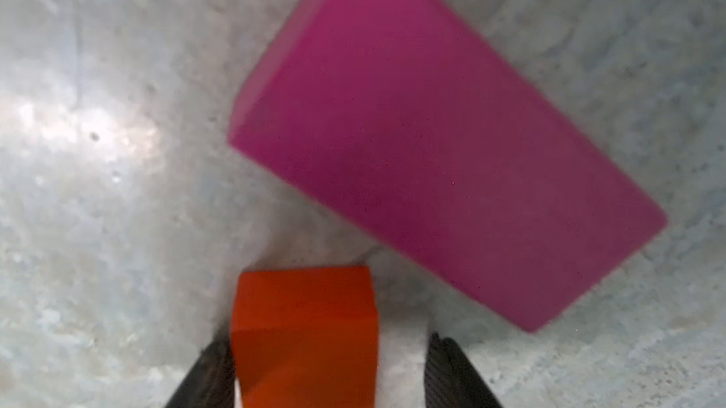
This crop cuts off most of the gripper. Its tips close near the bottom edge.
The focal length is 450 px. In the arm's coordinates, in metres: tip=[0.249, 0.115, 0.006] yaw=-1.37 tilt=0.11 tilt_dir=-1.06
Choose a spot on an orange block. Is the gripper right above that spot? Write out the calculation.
Orange block: pixel (305, 389)
Spot straight below the gripper: (324, 397)
Offset right in the picture ≈ -0.005 m
Offset up in the picture ≈ 0.012 m
Picture right, in the arm's axes = (cos(yaw), sin(yaw)) = (cos(-1.37), sin(-1.37)) = (0.199, -0.980)
Picture up, in the arm's axes = (-sin(yaw), cos(yaw)) = (0.980, 0.199)
Move = offset right × picture right + offset up × picture up = -0.005 × (0.199, -0.980) + 0.012 × (0.980, 0.199) = (0.011, 0.007) m
Goal = tip + move = (0.249, 0.115) + (0.011, 0.007) = (0.260, 0.122) m
Distance to move = √(0.011² + 0.007²) = 0.013 m
Lined up (within 0.02 m)? 0.013 < 0.02, so yes
